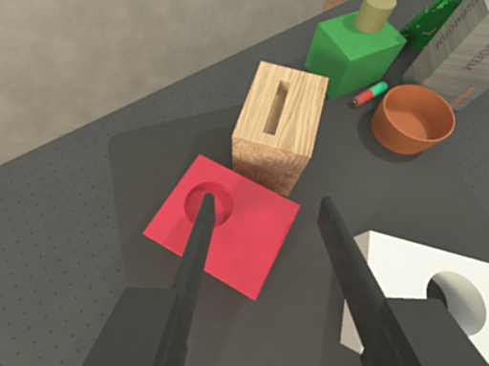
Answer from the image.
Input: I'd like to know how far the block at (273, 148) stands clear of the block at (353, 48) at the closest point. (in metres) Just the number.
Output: 0.06
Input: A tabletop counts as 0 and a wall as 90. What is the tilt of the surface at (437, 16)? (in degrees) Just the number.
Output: 62
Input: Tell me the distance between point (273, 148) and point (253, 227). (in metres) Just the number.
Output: 0.05
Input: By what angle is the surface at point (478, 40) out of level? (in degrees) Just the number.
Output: 90
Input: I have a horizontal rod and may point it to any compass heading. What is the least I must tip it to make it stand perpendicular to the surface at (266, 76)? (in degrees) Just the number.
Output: 90
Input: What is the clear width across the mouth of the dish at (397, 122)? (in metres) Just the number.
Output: 0.06
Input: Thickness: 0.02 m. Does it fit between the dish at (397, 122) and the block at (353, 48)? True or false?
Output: true
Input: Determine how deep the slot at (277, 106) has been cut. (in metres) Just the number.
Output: 0.01
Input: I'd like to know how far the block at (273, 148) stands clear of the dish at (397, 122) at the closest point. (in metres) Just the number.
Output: 0.07
